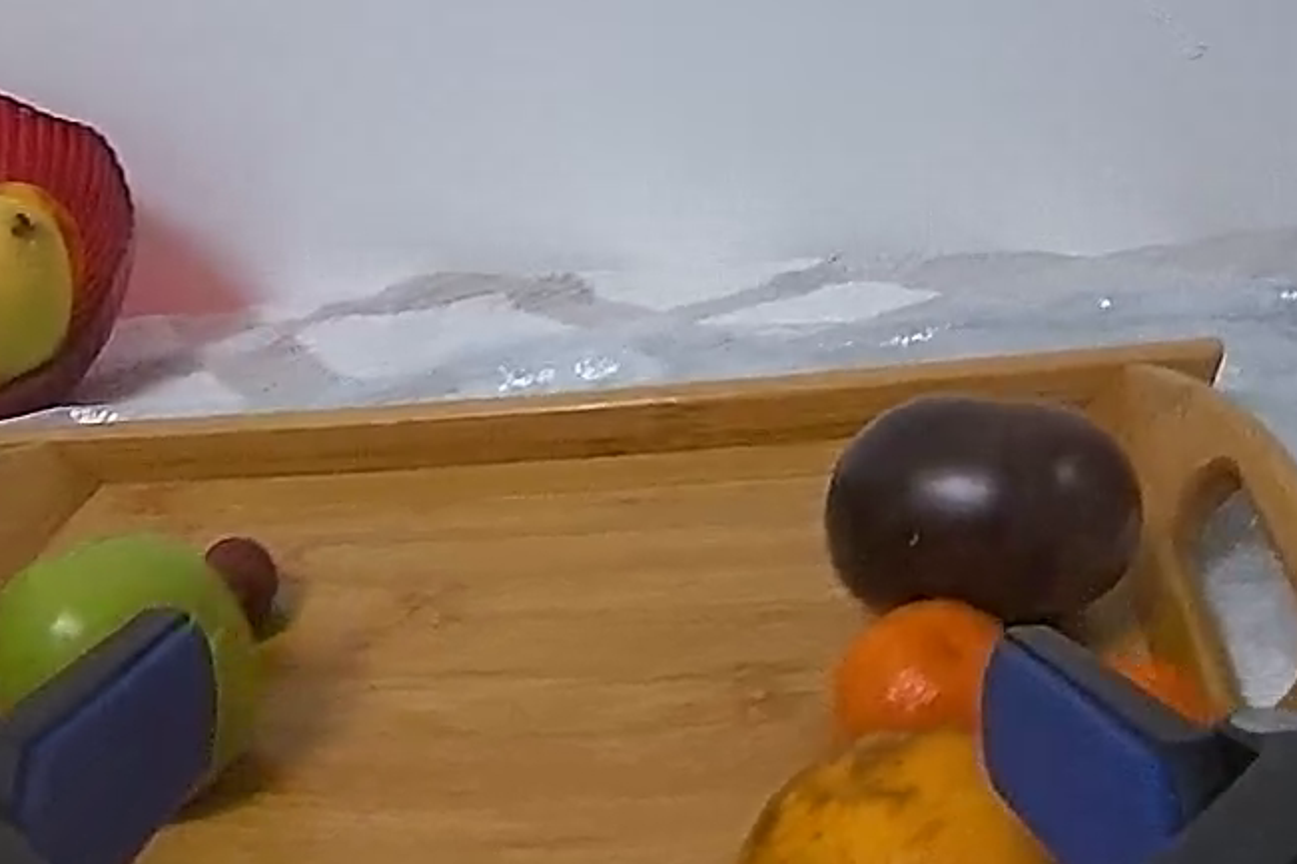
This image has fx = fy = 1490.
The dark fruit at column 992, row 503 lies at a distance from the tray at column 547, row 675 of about 108 millimeters.
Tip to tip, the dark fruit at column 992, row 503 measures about 64 millimeters.
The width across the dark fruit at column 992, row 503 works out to 41 millimeters.
